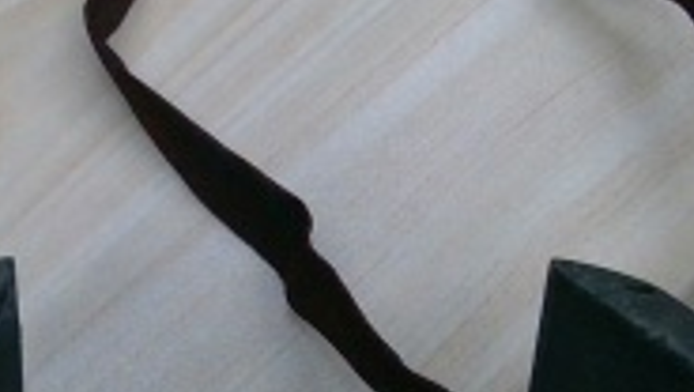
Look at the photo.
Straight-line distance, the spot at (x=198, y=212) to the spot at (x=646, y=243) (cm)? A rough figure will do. 8
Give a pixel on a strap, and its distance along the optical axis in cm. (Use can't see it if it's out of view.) (x=296, y=246), 15 cm
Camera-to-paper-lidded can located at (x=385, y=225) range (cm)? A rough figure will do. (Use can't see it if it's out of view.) can't see it
